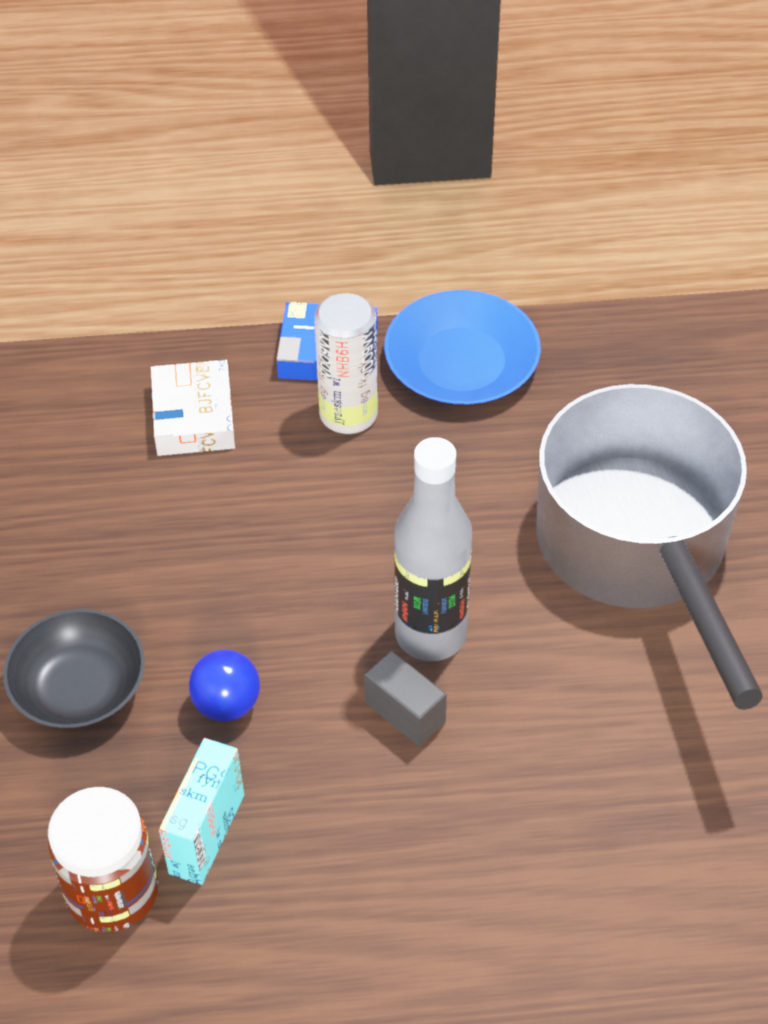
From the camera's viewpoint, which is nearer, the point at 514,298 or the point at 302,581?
the point at 302,581

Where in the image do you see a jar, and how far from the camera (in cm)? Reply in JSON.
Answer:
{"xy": [103, 859], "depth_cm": 123.4}

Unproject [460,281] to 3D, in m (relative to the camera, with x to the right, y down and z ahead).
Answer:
(0.119, -0.359, 2.755)

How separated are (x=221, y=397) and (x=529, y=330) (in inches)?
11.70

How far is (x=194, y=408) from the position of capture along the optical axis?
1.593 meters

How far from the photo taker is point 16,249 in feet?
9.208

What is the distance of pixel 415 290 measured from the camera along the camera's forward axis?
108.02 inches

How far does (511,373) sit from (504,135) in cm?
142.3

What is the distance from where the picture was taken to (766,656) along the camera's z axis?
1.457 m

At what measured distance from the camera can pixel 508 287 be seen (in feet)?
9.010

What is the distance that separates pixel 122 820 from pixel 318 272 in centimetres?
163.2

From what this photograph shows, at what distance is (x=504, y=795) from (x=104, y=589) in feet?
1.270

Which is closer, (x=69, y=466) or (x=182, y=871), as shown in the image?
(x=182, y=871)

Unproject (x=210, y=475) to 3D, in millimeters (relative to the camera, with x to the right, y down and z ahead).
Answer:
(-155, -33, 1580)

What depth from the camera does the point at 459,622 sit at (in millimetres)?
1429

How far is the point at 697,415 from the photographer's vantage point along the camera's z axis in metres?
1.511

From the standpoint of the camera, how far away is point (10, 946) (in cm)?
130.5

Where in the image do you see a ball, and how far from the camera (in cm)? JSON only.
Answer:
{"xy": [224, 685], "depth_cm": 138.2}

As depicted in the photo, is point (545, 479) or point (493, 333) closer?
point (545, 479)
